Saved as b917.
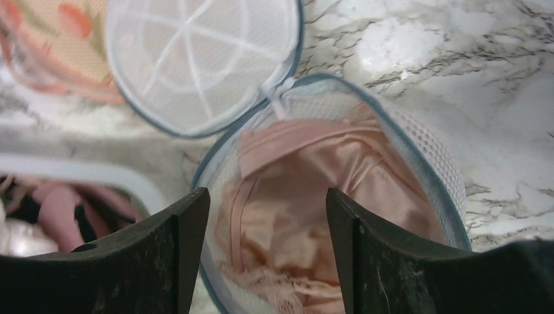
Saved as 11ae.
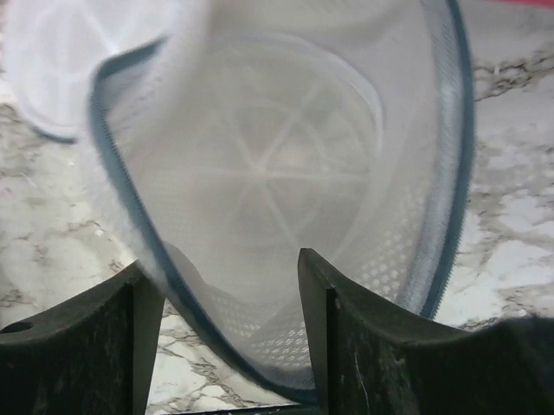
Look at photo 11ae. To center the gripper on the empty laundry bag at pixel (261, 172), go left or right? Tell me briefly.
I'm going with right.
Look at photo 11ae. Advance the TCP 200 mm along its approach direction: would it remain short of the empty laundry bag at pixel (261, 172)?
No.
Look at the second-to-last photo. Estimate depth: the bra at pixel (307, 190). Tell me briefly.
Roughly 176 mm.
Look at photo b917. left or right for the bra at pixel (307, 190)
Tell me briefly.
Right, that's it.
